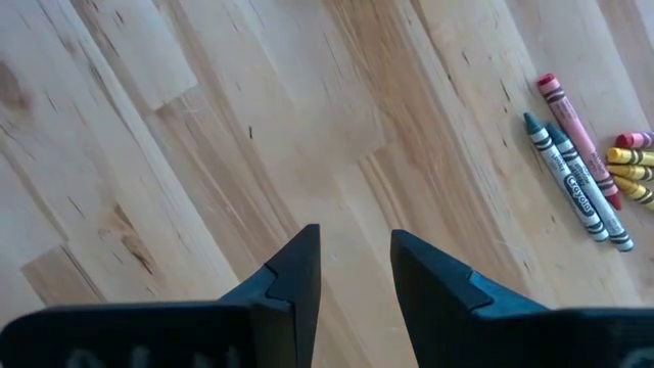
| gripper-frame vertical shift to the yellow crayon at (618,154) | 0.5 centimeters up. |
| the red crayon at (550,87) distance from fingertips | 15.4 centimeters. |
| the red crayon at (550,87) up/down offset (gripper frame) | 4.2 centimeters up. |
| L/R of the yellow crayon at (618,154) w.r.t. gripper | Right. |
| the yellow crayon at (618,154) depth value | 18.9 centimeters. |
